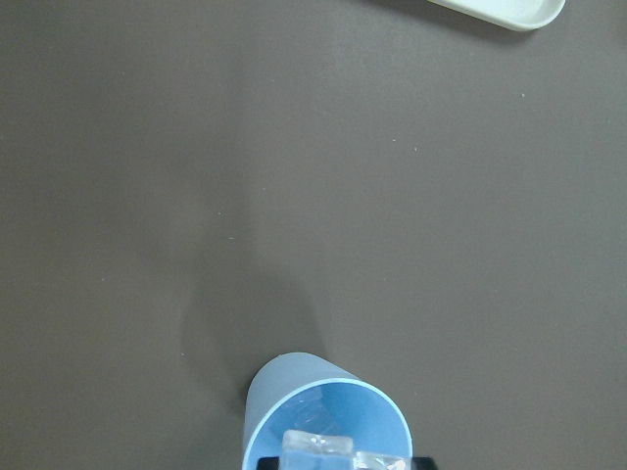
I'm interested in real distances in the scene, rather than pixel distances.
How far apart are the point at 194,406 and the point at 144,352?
0.043 meters

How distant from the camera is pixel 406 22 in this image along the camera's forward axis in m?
0.288

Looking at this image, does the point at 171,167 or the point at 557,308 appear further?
the point at 557,308

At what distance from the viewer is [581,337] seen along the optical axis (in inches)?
12.82

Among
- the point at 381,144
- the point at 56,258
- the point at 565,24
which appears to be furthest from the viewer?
the point at 565,24

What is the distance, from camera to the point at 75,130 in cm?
24.4

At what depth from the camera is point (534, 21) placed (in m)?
0.304

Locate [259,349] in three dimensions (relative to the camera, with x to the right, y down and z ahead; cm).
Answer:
(-3.3, 6.6, 27.0)

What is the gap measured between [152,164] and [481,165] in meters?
0.207

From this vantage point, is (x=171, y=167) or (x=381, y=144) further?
(x=381, y=144)

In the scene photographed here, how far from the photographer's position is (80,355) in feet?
0.811

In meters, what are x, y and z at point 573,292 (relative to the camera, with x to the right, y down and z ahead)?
(0.184, 0.039, 0.323)

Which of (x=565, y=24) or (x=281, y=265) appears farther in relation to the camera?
(x=565, y=24)

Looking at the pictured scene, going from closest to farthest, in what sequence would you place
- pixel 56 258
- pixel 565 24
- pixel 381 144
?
pixel 56 258 < pixel 381 144 < pixel 565 24

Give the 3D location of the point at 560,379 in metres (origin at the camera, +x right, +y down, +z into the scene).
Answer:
(0.175, 0.101, 0.322)

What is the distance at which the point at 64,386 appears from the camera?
0.806ft

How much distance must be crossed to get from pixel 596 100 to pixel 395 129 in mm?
157

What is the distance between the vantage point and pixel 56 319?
244 millimetres

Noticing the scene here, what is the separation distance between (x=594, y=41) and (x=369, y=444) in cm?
31.2

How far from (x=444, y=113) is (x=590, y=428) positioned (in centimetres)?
25.1

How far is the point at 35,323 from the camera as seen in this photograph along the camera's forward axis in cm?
24.2

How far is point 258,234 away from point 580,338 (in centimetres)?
24.2

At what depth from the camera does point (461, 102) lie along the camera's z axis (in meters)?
0.298
